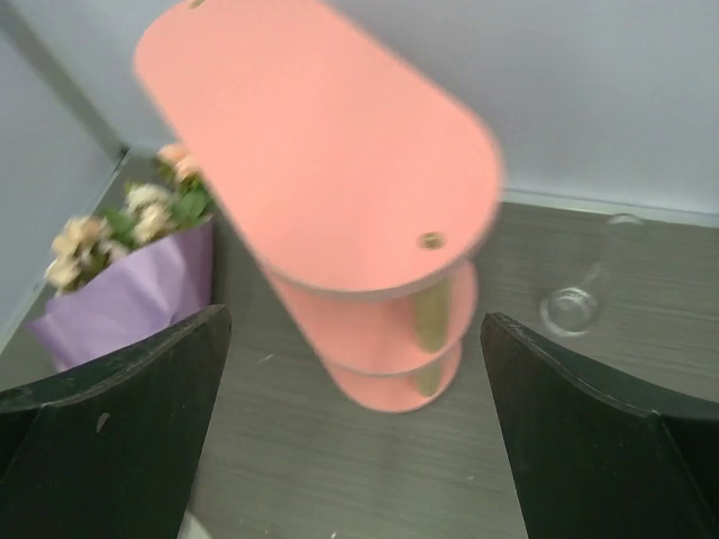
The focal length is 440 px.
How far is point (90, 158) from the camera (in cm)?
85.1
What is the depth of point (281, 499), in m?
0.532
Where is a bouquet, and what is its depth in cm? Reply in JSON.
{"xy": [128, 272], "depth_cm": 55.6}
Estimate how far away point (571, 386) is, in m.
0.087
